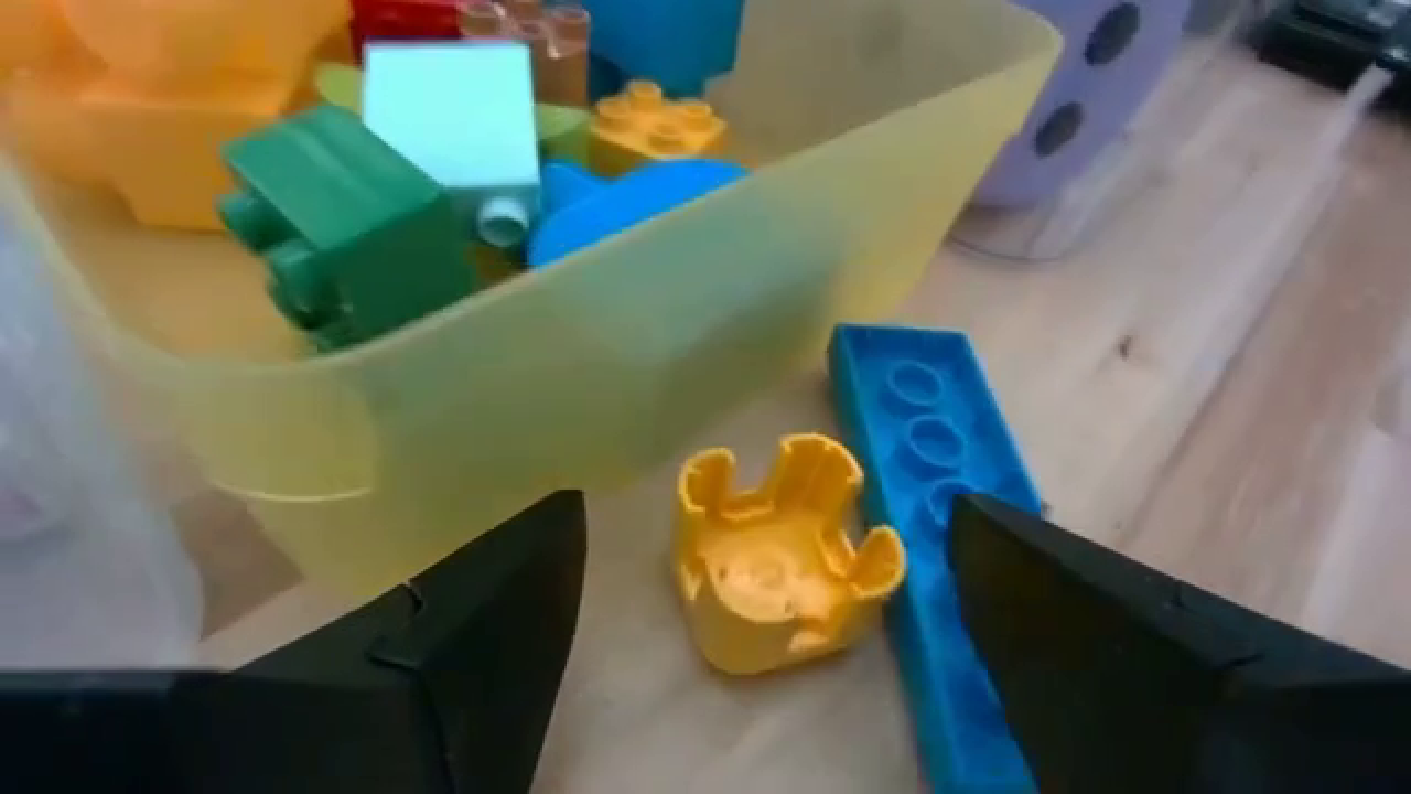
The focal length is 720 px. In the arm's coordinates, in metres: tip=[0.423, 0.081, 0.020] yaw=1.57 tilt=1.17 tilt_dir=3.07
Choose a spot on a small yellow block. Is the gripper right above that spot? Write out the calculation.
Small yellow block: pixel (777, 550)
Going straight down, the gripper lands at: (755, 582)
Gap right in the picture ~ 0.004 m
Gap up in the picture ~ 0.007 m
Picture right, in the arm's axes = (cos(yaw), sin(yaw)) = (cos(1.57), sin(1.57)) = (0.001, 1.000)
Picture up, in the arm's axes = (-sin(yaw), cos(yaw)) = (-1.000, 0.001)
Move = gap right * picture right + gap up * picture up = 0.004 * (0.001, 1.000) + 0.007 * (-1.000, 0.001) = (-0.007, 0.004) m
Target = tip + move = (0.423, 0.081) + (-0.007, 0.004) = (0.416, 0.085) m
Distance to move = sqrt((-0.007)**2 + 0.004**2) = 0.008 m
Lined up (within 0.02 m)? 0.008 < 0.02, so yes
